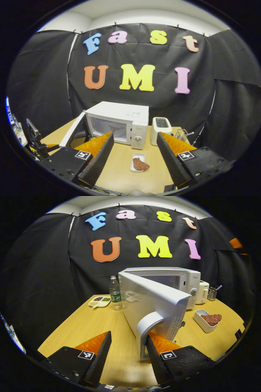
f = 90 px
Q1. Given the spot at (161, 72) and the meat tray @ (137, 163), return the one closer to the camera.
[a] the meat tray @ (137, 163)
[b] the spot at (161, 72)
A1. a

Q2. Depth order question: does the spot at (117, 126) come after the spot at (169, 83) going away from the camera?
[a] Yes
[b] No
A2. b

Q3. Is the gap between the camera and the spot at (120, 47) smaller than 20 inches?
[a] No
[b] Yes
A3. a

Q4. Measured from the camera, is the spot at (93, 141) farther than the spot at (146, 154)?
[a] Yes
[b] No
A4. b

